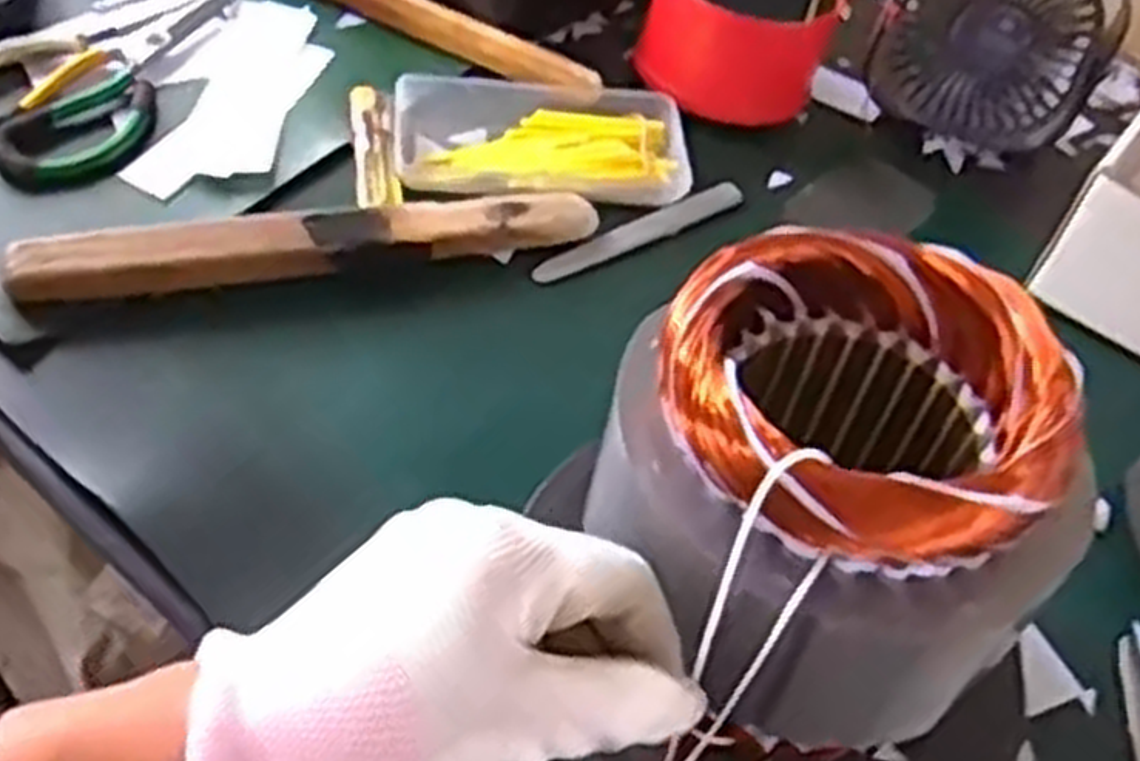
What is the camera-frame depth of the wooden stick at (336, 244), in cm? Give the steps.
Opposite edges: (0, 278), (594, 210)
Real size across the line of sight ≈ 28.4 cm
Size in pixels = √((594 - 0)² + (278 - 210)²) = 598 px
Focal length ≈ 1230 px
Depth = focal length · real size / size in pixels = 1230 · 28.4 / 598 = 58.4 cm
